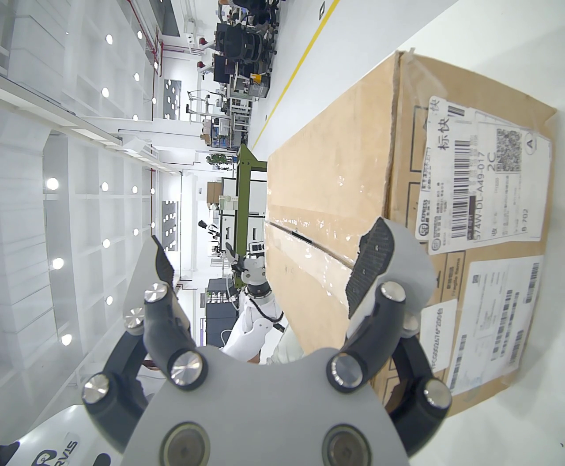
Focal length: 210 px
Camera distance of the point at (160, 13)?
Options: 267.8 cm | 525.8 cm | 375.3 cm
525.8 cm
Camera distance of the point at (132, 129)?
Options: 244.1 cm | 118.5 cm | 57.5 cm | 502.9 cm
502.9 cm
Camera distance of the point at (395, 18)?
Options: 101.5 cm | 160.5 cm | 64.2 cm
101.5 cm
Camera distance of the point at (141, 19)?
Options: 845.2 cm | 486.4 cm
486.4 cm
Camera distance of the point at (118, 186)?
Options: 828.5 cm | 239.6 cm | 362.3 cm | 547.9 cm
547.9 cm
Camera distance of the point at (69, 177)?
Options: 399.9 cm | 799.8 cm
399.9 cm
